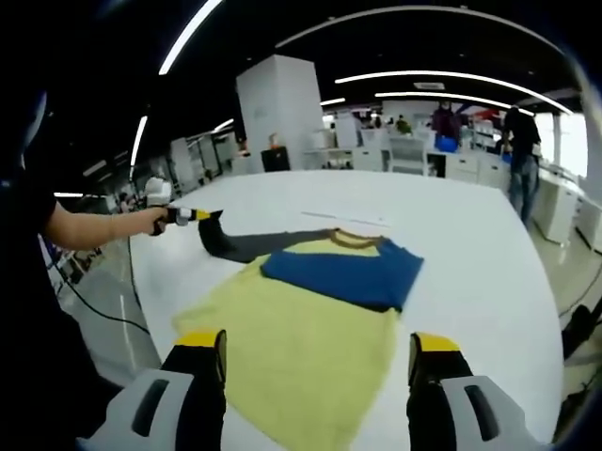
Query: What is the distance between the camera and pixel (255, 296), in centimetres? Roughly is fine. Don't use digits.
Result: thirty-five centimetres
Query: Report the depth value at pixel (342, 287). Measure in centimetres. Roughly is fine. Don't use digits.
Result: thirty-three centimetres
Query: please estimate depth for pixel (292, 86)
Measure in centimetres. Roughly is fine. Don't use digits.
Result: two hundred forty-three centimetres
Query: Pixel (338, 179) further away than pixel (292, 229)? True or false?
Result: true
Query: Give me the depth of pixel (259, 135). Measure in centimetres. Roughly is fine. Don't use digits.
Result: two hundred eighty-seven centimetres
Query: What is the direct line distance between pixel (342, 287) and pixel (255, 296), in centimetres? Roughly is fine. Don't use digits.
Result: sixteen centimetres
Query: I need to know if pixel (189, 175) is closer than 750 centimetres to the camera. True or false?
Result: true
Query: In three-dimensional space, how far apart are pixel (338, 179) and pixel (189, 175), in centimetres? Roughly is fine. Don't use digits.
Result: five hundred thirty-nine centimetres
